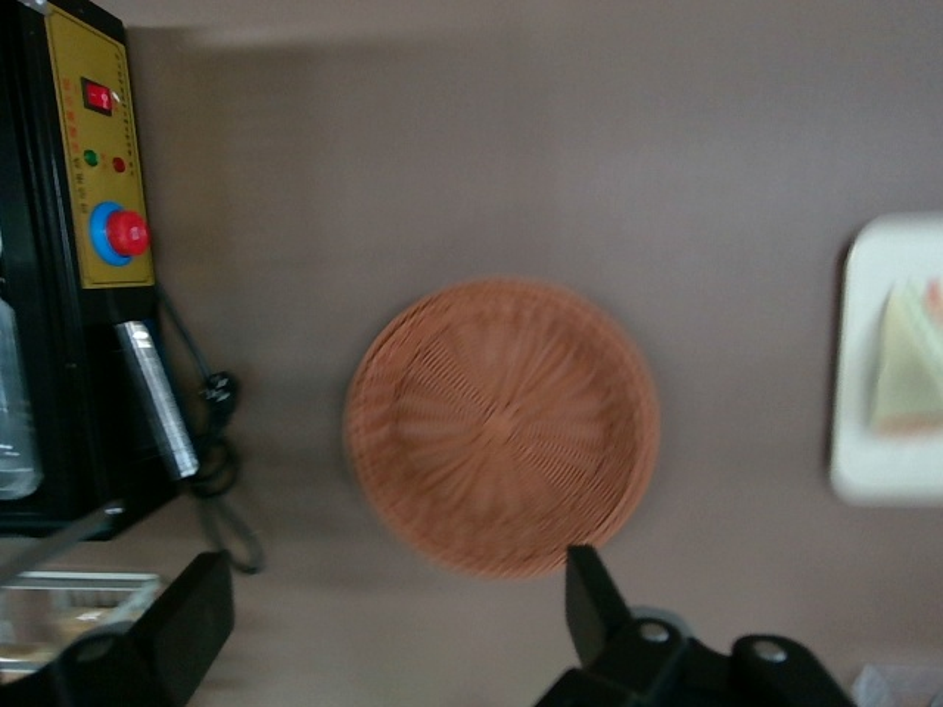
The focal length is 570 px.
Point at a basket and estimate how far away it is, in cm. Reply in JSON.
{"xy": [501, 427], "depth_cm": 58.7}
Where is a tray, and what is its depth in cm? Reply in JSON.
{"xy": [880, 472], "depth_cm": 56.9}
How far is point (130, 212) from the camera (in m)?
0.546
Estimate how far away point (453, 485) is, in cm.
59.7
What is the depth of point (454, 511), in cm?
59.4
